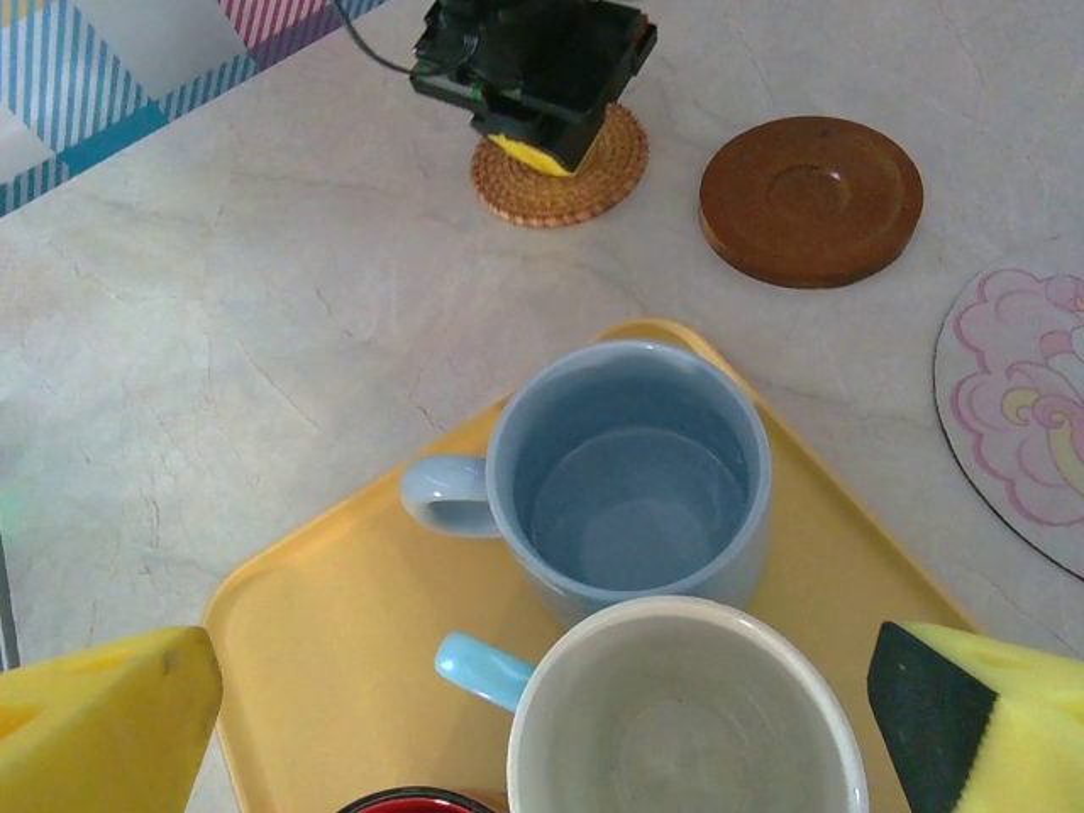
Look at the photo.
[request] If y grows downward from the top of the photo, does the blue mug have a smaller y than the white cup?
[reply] yes
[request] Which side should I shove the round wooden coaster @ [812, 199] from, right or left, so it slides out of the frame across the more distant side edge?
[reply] right
